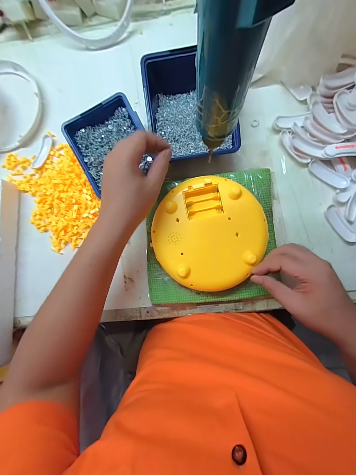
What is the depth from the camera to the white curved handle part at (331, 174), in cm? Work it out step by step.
Edges: (309, 163), (347, 187)
True size across the line of sight ~ 7.8 cm
Size in the image = sqrt((347 - 309)**2 + (187 - 163)**2) = 45 px
Focal length ~ 200 px
Distance from the camera = focal length * true size / size in the image = 200 * 7.8 / 45 = 34.7 cm
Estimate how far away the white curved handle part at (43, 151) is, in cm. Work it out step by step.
Edges: (50, 135), (36, 169)
True size across the line of sight ~ 7.3 cm
Size in the image = sqrt((50 - 36)**2 + (169 - 135)**2) = 37 px
Distance from the camera = focal length * true size / size in the image = 200 * 7.3 / 37 = 39.5 cm
